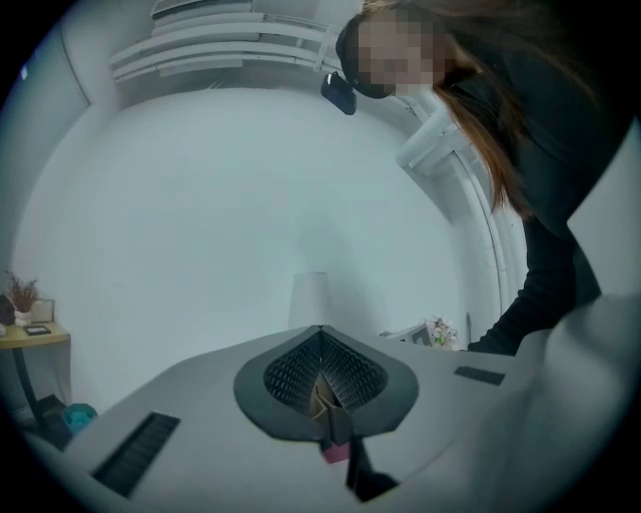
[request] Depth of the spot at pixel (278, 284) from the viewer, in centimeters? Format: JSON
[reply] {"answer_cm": 57.0}
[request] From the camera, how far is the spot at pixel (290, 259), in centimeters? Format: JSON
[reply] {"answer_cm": 60.7}
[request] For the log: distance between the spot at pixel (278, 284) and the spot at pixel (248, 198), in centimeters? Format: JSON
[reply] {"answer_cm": 39.5}
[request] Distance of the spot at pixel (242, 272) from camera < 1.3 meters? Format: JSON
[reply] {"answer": true}
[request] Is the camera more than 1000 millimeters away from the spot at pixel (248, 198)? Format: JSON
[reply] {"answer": false}
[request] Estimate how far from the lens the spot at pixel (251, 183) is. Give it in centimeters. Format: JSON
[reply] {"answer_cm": 62.7}
